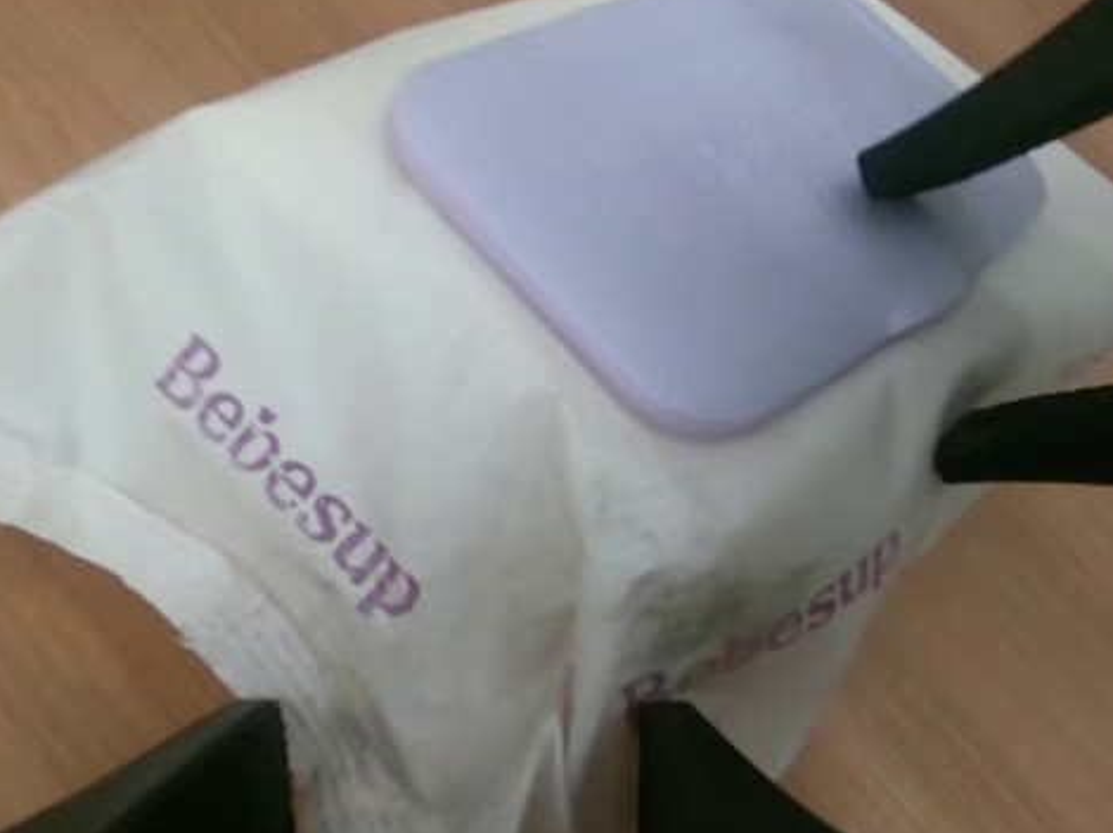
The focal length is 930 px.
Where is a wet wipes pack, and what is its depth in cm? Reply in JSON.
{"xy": [261, 334], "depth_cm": 11.4}
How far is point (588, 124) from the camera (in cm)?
12.8
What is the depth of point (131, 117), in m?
0.204
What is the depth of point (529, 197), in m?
0.118
